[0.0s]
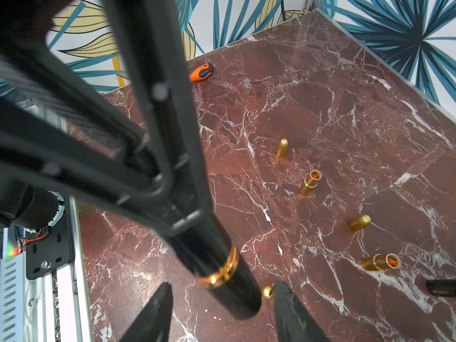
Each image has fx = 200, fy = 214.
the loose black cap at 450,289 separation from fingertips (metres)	0.335
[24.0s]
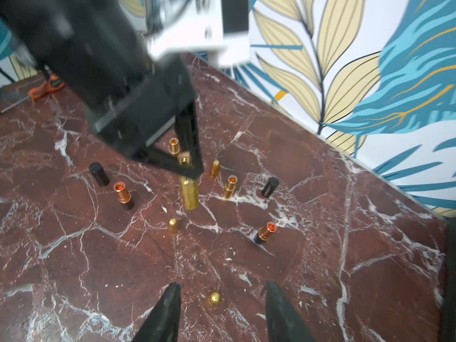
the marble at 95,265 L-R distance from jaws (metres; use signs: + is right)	-0.199
